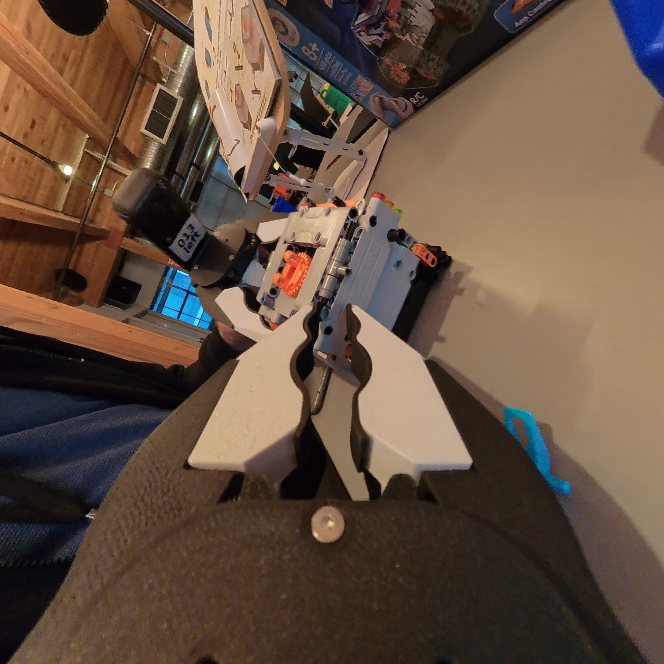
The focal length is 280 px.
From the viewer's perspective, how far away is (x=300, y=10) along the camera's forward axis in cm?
30.8

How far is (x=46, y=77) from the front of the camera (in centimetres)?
238.6

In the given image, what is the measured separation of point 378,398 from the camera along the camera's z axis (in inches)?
3.14

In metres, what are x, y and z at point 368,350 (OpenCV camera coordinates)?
(0.013, 0.007, 0.098)

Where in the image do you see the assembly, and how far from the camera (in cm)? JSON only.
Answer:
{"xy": [338, 258], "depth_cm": 15.4}

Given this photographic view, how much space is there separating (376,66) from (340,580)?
0.468m

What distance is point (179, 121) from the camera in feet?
14.013

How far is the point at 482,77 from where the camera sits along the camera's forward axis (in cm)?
27.1

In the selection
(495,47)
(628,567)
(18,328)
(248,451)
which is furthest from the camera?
(18,328)

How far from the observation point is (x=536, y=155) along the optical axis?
7.08 inches

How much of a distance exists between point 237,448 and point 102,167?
16.290ft

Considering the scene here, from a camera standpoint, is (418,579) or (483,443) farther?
(483,443)

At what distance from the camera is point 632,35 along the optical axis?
89 millimetres

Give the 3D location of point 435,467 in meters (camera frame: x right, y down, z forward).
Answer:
(0.023, 0.031, 0.063)

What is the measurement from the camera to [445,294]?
207 millimetres

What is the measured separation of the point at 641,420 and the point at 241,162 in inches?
22.71

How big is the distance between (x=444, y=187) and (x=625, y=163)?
143 mm
